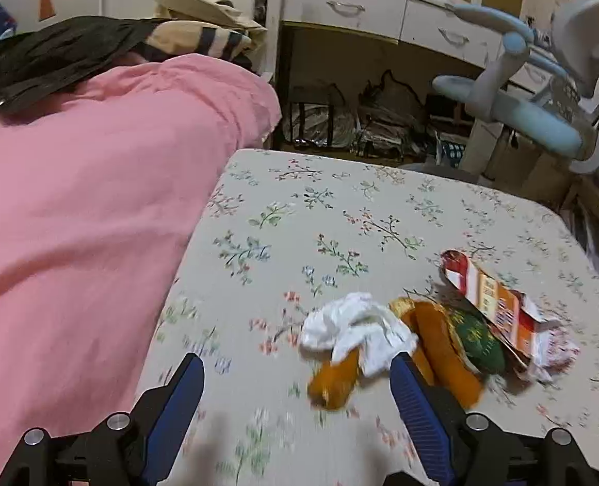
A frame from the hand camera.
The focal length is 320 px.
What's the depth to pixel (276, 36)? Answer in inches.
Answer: About 35.2in
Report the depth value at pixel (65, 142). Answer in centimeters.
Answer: About 26.5cm
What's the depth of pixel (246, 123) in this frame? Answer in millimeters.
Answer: About 455mm
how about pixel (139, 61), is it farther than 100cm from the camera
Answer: Nope
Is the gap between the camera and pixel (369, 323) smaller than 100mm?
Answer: Nope
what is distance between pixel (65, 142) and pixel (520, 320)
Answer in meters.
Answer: About 0.460m
